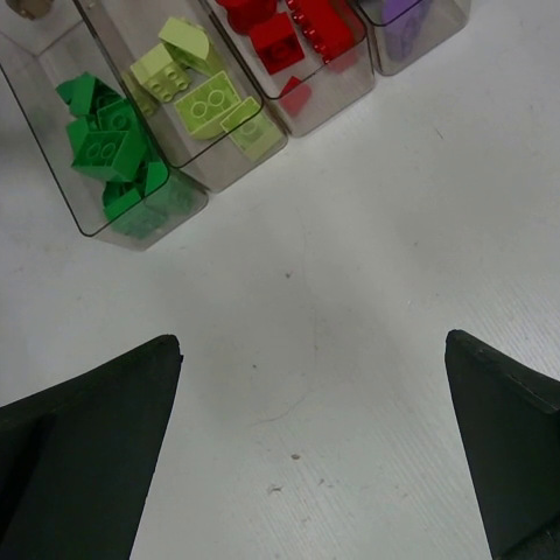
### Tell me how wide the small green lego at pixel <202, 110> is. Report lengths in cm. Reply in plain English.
The true width of the small green lego at pixel <202, 110> is 4.7 centimetres.

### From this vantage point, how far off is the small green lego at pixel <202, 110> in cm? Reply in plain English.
The depth of the small green lego at pixel <202, 110> is 35.2 centimetres.

